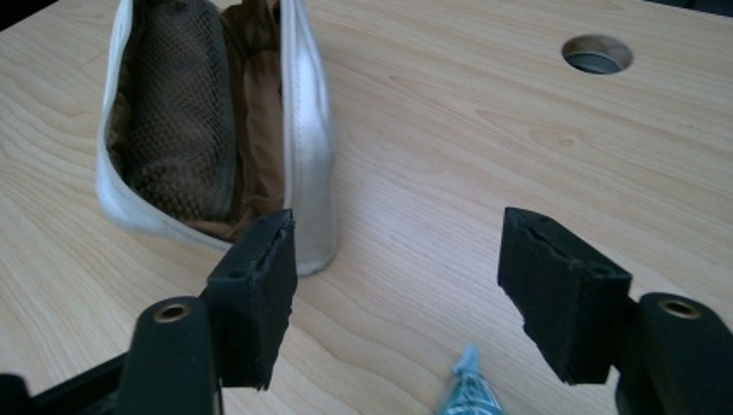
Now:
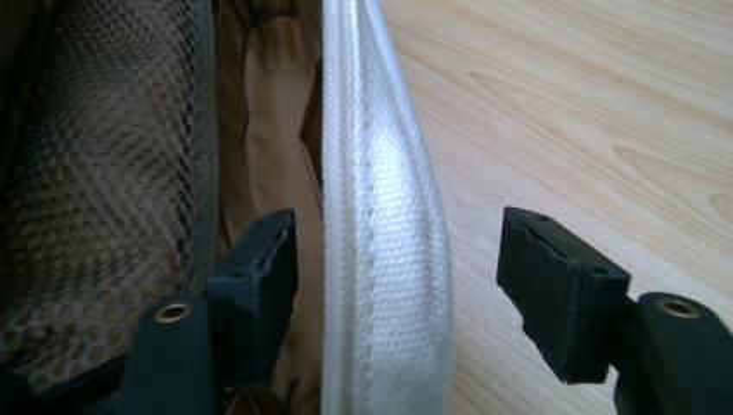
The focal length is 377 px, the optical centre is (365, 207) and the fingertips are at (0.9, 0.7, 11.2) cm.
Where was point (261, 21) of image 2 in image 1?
[253, 54]
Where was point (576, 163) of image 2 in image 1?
[453, 121]
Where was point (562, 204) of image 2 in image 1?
[444, 143]
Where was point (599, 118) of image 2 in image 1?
[468, 95]
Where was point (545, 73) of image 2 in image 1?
[437, 73]
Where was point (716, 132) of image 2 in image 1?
[535, 97]
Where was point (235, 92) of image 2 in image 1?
[238, 94]
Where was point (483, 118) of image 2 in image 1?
[398, 101]
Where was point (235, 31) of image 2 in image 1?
[237, 59]
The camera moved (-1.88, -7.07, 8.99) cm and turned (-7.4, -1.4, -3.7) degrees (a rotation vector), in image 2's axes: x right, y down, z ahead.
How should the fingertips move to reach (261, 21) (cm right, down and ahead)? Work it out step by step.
Same point in image 1: (253, 54)
Lens distortion: small
Corrected for the turn = (253, 54) rotated by (7.4, 1.4, 3.7) degrees = (268, -12)
Shift in y = -12 - 21 = -33 px
Pixels from centre = -12 - 207 = -219 px
Depth = (focal length · move down - pixels from centre · move ahead) / shift = (377 · (-7.07) - (-219) · 8.99) / (-33) = (-2665.39 - (-1968.81)) / (-33) = -696.58 / (-33) = 21.1 cm
Right of the camera = (x - centre x) · depth / focal length = (261 - 365) · 21.1 / 377 = -5.8 cm
Down from the camera = (y - centre y) · depth / focal length = (21 - 207) · 21.1 / 377 = -10.4 cm
Offset = (right, down, depth) - fingertips = (-5.8, -10.4, 21.1) - (0.9, 0.7, 11.2) = (-6.7, -11.1, 9.9) cm
If I closed now, would that point be between the fingertips? no
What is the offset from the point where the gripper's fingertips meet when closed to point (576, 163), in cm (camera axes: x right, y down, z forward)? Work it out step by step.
Same point in image 1: (453, 121)
Lens distortion: small
Corrected for the turn = (453, 121) rotated by (7.4, 1.4, 3.7) degrees = (474, 74)
Shift in x = 474 - 576 = -102 px
Pixels from centre = 474 - 365 = 109 px
Depth = (focal length · move right - pixels from centre · move ahead) / shift = (377 · (-1.88) - 109 · 8.99) / (-102) = (-708.76 - 979.91) / (-102) = -1688.67 / (-102) = 16.6 cm
Right of the camera = (x - centre x) · depth / focal length = (576 - 365) · 16.6 / 377 = 9.3 cm
Down from the camera = (y - centre y) · depth / focal length = (163 - 207) · 16.6 / 377 = -1.9 cm
Offset = (right, down, depth) - fingertips = (9.3, -1.9, 16.6) - (0.9, 0.7, 11.2) = (8.4, -2.6, 5.4) cm
If I closed now, would that point be between the fingertips? no
